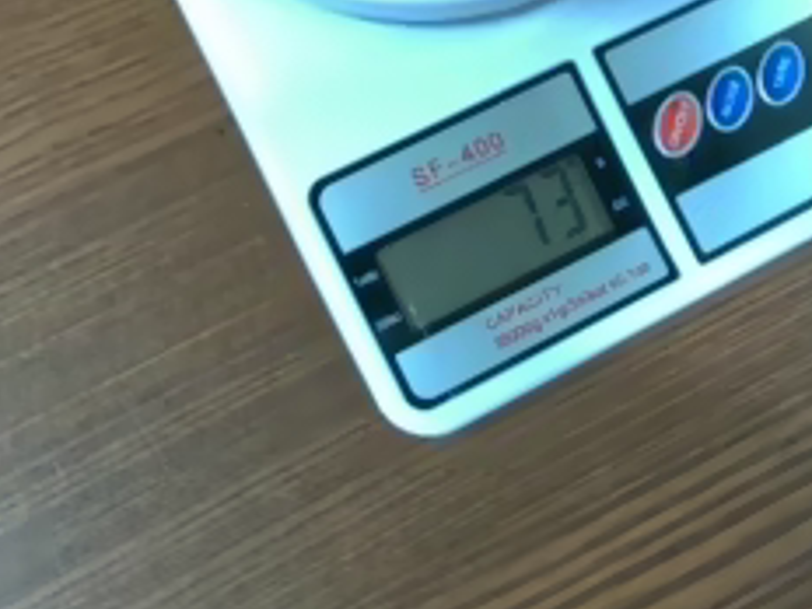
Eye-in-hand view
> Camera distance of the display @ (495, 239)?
about 25.2 cm
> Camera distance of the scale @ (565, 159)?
about 25.7 cm
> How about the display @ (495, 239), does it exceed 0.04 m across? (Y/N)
N
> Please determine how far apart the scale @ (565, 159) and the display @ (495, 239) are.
about 2.4 cm
